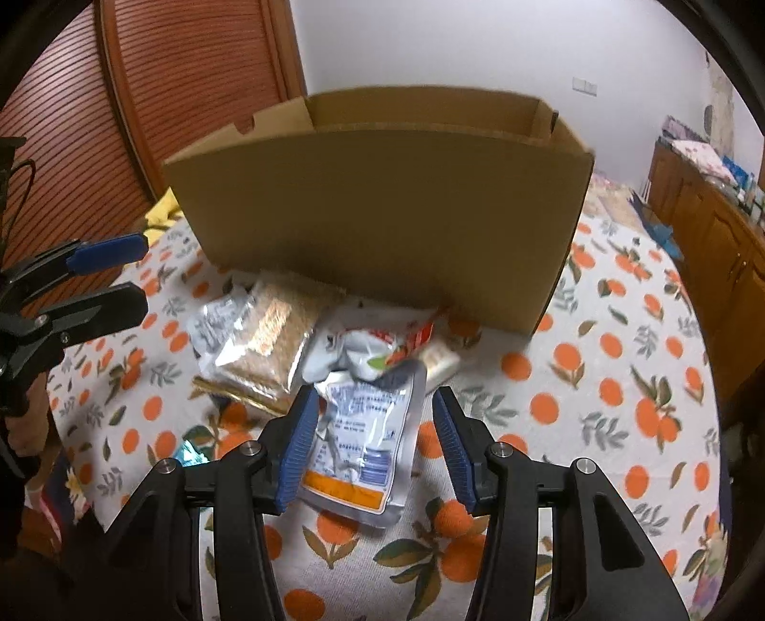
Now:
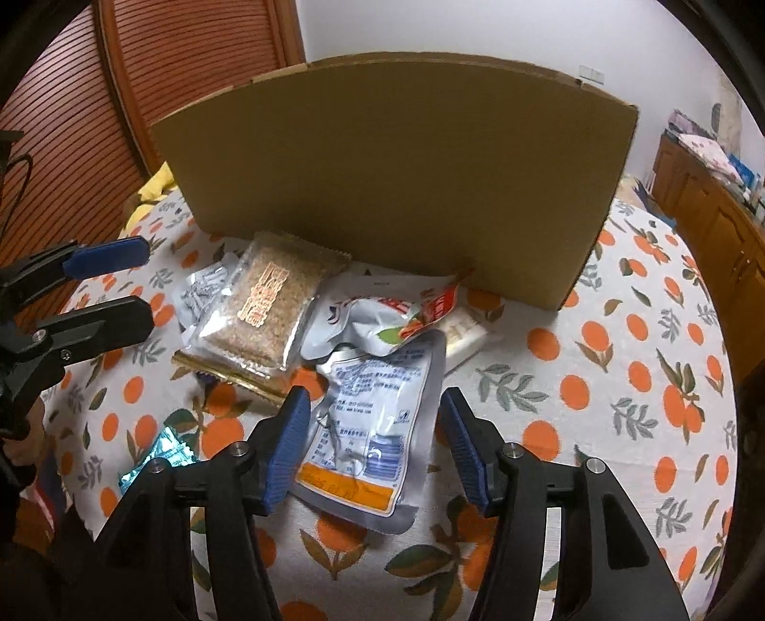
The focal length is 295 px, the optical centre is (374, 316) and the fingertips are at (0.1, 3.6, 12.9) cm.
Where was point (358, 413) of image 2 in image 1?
[353, 431]
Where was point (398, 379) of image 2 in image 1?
[385, 403]
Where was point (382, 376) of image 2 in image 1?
[372, 400]
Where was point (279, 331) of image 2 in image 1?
[284, 359]
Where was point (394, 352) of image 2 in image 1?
[381, 377]
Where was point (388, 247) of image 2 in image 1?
[378, 283]
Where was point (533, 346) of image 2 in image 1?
[506, 368]
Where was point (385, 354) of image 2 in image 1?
[374, 379]
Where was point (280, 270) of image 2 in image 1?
[284, 305]
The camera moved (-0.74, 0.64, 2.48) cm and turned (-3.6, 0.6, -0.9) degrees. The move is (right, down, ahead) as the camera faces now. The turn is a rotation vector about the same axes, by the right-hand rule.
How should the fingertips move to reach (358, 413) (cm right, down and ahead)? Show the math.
In image 1: (353, 431)
Lens distortion: small
With the camera's turn undone = (353, 431) rotated by (3.6, -0.6, 0.9) degrees = (349, 410)
Parallax in x = 349 - 358 = -9 px, too small to triangulate
Estimated depth ~ 10.9 cm
Right of the camera = (x - centre x) * depth / focal length = (358 - 374) * 10.9 / 295 = -0.6 cm
Down from the camera = (y - centre y) * depth / focal length = (413 - 316) * 10.9 / 295 = 3.6 cm
From the fingertips = (right, down, depth) - fingertips = (-0.6, 3.6, 10.9) - (0.1, 3.6, 12.9) = (-0.7, 0.0, -2.0) cm
Between the fingers? yes
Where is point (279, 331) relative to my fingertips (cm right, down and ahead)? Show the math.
In image 1: (284, 359)
Lens distortion: small
With the camera's turn undone = (284, 359) rotated by (3.6, -0.6, 0.9) degrees = (281, 339)
Parallax in y = 339 - 331 = 8 px, too small to triangulate
Estimated depth ~ 13.9 cm
Right of the camera = (x - centre x) * depth / focal length = (279 - 374) * 13.9 / 295 = -4.5 cm
Down from the camera = (y - centre y) * depth / focal length = (331 - 316) * 13.9 / 295 = 0.7 cm
From the fingertips = (right, down, depth) - fingertips = (-4.5, 0.7, 13.9) - (0.1, 3.6, 12.9) = (-4.6, -2.9, 1.0) cm
Between the fingers? no
